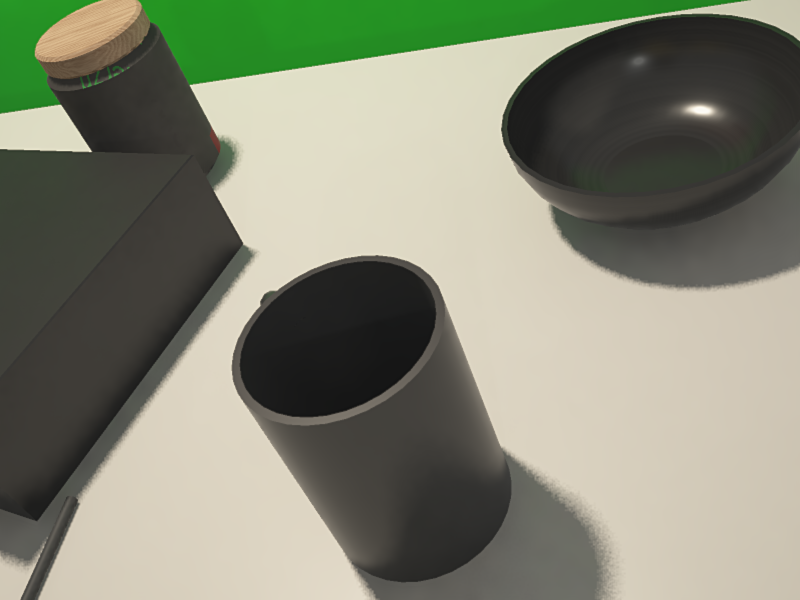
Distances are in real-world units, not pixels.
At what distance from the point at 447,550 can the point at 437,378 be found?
0.080 m

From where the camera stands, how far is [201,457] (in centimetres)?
42.3

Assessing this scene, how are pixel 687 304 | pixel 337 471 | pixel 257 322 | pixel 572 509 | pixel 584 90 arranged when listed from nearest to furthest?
1. pixel 337 471
2. pixel 257 322
3. pixel 572 509
4. pixel 687 304
5. pixel 584 90

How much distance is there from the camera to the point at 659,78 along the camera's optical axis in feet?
1.605

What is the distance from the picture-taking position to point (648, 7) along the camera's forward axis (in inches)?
30.40

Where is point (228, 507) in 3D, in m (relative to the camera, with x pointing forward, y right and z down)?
(0.397, -0.075, 0.091)

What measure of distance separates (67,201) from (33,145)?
0.842ft

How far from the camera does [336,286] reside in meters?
0.337

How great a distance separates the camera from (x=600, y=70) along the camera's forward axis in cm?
49.3

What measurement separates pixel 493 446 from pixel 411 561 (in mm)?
52

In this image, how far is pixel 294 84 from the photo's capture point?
2.152 feet

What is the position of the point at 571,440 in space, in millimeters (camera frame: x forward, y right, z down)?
(367, 70, 57)

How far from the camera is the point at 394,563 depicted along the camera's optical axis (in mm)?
335

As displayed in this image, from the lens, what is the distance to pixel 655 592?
313 mm

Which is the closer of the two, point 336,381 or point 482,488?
point 482,488

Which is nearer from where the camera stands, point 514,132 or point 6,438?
point 6,438

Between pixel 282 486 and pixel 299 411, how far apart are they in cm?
6.1

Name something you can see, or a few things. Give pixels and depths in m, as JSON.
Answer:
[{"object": "bowl", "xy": [658, 119], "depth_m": 0.488}, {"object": "jar", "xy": [124, 84], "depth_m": 0.536}]
